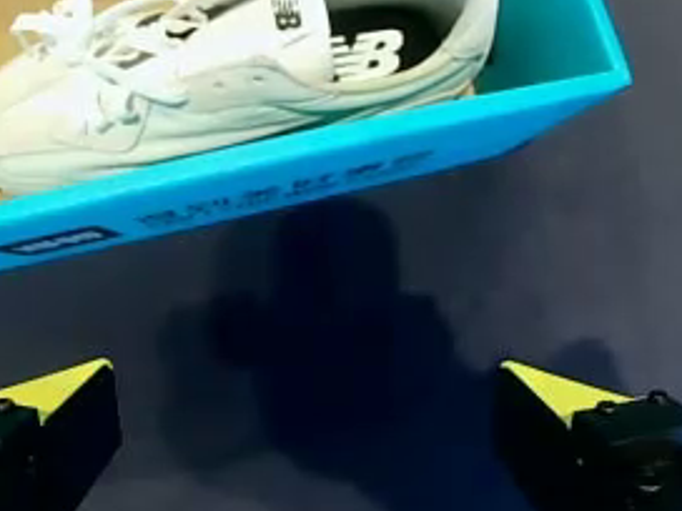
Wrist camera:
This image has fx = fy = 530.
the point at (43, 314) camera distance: 0.286 meters
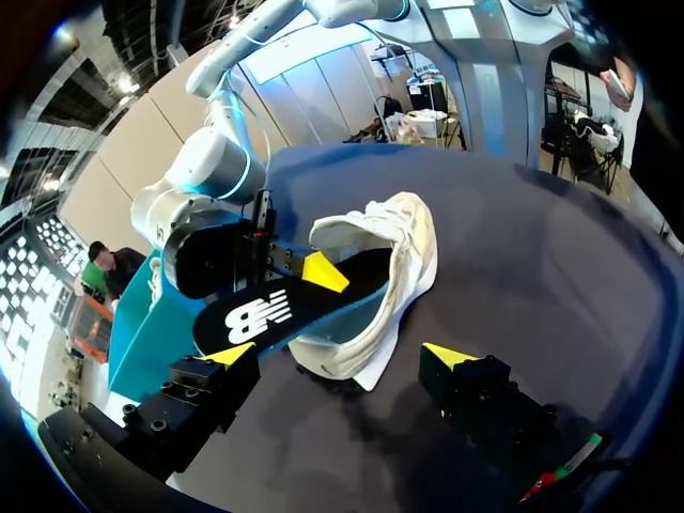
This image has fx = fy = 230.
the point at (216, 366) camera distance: 0.068 meters
